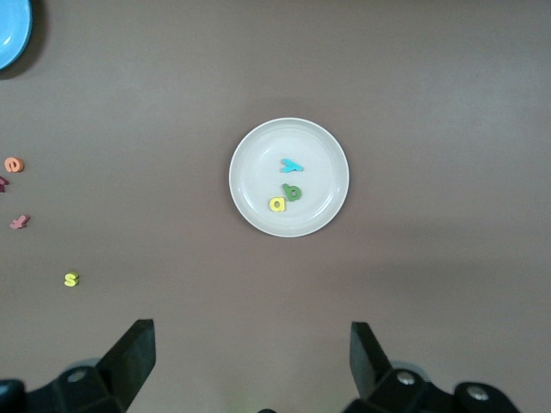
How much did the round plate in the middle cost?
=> Can't tell from the photo.
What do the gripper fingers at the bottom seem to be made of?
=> Black plastic or metal, with metal screws.
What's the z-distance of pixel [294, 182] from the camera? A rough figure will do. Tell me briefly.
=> 57 cm, roughly.
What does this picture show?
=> A robot's black gripper fingers reach in above a grey-brown surface with a white plate holding a few colourful letters, more small letters to the left, and part of a blue dish in the corner.
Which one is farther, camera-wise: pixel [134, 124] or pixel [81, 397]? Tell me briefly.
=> Pixel [134, 124] lies farther out.
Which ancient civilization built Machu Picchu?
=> The Inca.
